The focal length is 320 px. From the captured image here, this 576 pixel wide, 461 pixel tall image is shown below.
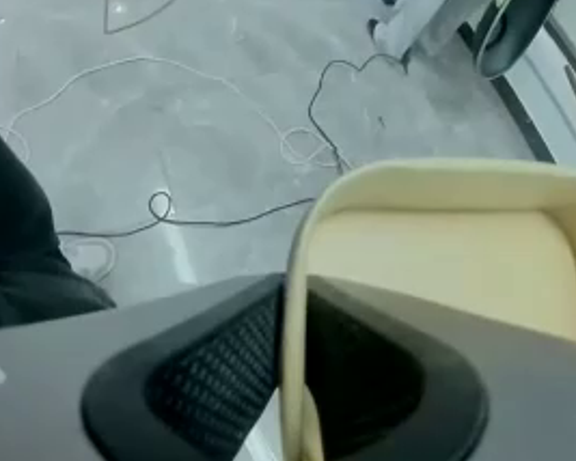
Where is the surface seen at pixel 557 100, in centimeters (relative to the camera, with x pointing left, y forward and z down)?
(-140.9, 130.0, -56.5)

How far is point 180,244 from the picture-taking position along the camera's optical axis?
0.864 metres

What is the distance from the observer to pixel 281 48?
1.079 metres

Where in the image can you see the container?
(475, 266)

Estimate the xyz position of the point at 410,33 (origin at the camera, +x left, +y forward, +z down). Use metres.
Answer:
(-0.512, 1.095, -0.768)

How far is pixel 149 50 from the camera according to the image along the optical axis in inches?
35.39

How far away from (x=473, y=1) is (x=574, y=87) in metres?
0.964

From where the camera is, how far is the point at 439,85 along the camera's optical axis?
1361mm

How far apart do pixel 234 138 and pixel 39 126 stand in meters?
0.572

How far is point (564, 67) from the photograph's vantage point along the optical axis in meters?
1.277

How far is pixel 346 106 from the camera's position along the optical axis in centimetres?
113.4

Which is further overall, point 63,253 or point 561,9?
point 561,9

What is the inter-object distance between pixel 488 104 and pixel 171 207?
5.366 feet

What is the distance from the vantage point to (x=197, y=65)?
95.0cm

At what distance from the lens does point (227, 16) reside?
1.021 metres

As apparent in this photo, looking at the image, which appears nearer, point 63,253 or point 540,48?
point 63,253

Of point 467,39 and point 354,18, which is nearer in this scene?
point 354,18

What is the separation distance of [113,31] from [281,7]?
68.6cm
